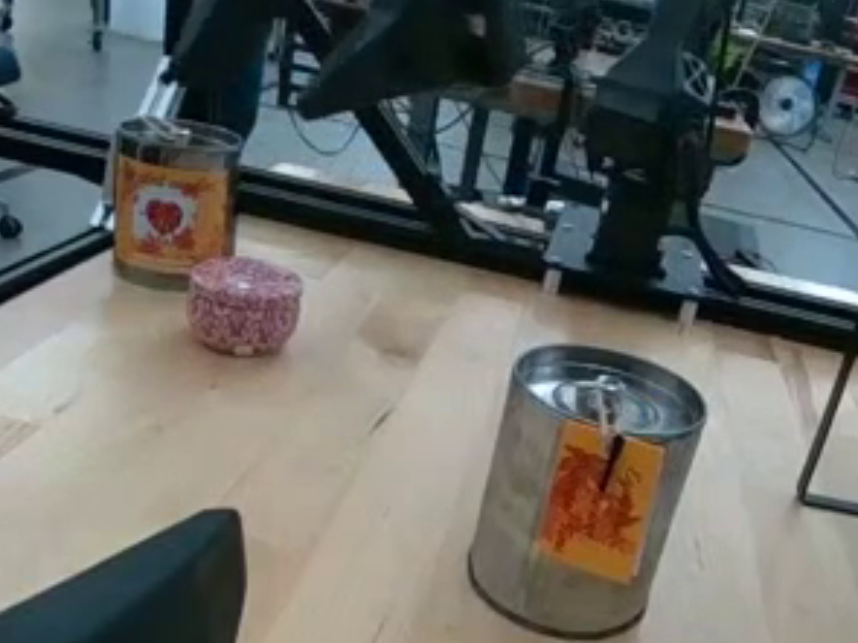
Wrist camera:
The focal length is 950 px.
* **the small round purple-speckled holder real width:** 6 cm.
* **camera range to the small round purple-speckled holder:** 51 cm.
